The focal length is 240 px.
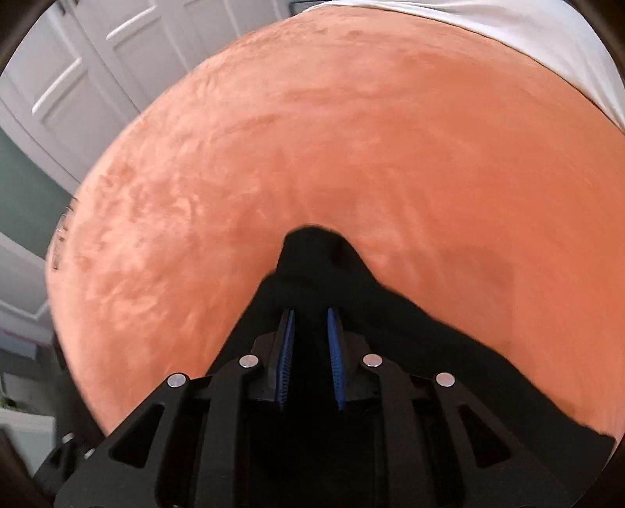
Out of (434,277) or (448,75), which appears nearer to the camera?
(434,277)

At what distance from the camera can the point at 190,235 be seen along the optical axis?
0.181 m

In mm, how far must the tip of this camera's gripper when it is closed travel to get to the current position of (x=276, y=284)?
30

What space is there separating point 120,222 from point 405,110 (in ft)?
1.099

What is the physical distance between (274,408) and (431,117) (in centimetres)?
26.9

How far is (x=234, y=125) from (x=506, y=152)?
0.974ft

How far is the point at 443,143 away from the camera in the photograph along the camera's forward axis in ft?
0.589

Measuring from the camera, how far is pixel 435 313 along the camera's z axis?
128 millimetres

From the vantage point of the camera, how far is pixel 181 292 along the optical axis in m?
0.160

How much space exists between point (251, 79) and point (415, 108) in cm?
24.4

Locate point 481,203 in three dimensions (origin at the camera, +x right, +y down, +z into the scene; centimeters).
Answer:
(13.3, -4.0, 15.1)

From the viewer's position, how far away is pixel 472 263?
13.5cm

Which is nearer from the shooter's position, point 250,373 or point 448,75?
point 250,373

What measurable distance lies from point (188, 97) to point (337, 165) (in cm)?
32.6

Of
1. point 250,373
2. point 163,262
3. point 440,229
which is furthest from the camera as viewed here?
point 163,262

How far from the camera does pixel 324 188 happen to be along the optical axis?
6.98 inches

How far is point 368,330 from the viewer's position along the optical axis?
119 mm

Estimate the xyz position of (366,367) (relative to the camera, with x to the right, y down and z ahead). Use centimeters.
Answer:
(1.9, 3.9, 7.5)

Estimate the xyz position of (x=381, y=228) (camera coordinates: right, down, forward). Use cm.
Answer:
(4.7, -1.8, 15.6)

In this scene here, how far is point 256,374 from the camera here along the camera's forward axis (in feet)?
0.244

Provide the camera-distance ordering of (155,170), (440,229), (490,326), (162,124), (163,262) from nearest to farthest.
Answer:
(490,326)
(440,229)
(163,262)
(155,170)
(162,124)

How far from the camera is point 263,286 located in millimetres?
141

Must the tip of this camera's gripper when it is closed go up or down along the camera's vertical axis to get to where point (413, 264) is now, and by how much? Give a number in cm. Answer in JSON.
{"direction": "up", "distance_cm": 3.0}

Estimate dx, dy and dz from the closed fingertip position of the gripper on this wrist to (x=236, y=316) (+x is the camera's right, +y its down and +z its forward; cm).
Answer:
(-4.9, 0.3, 1.7)

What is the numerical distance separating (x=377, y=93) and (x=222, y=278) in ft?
0.836

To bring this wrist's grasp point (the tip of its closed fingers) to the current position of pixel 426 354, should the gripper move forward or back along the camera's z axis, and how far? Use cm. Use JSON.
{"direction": "back", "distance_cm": 2.2}

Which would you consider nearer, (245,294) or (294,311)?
(294,311)
